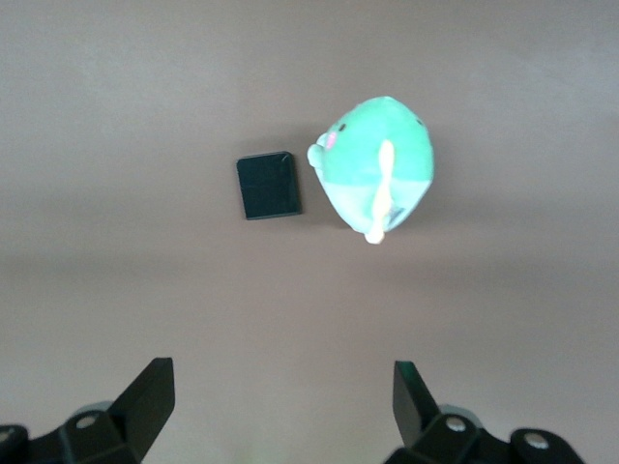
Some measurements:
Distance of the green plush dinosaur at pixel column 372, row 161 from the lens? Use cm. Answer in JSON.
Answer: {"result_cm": 31.6}
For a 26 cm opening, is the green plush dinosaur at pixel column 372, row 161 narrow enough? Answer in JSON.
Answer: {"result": true}
